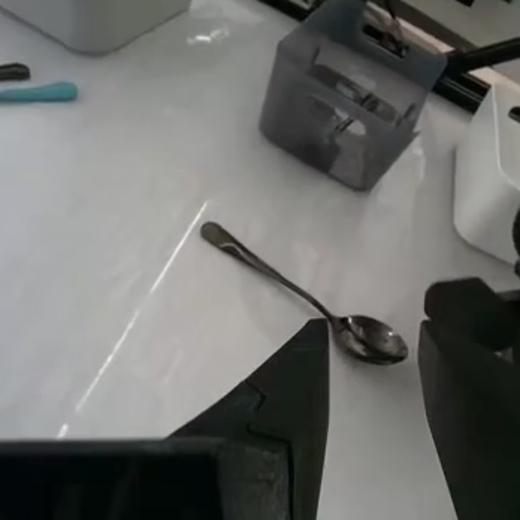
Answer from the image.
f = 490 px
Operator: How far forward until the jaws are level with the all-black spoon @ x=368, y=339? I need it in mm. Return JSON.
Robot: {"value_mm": 197}
